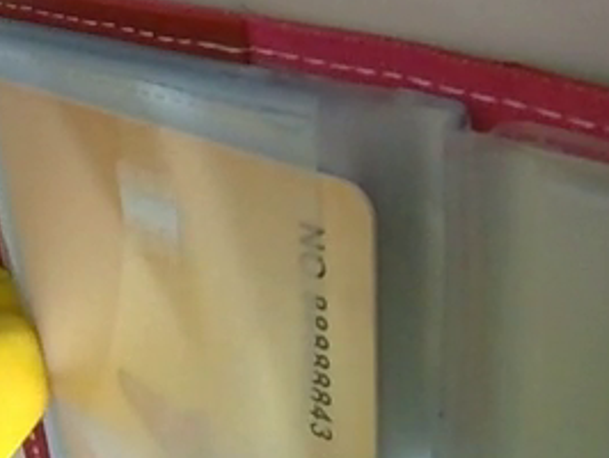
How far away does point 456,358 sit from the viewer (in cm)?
8.3

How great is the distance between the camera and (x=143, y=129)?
0.298ft

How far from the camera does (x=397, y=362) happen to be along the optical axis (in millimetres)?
85

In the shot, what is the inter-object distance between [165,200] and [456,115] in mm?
34

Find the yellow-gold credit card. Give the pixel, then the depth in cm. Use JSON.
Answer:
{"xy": [172, 287], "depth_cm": 9.8}

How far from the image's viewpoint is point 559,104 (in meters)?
0.069

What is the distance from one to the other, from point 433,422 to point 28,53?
5.9 centimetres

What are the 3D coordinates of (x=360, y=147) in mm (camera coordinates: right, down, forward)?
(5, -7, 77)

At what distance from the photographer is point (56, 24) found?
0.103 metres

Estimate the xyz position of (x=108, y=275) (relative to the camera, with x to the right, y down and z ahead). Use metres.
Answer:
(-0.023, 0.006, 0.106)

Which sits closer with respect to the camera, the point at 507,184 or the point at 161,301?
the point at 507,184

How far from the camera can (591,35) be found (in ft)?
0.218

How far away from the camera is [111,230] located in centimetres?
10.2

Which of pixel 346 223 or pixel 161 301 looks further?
pixel 161 301

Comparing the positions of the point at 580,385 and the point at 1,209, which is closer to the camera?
the point at 580,385

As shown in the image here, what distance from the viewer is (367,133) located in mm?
76
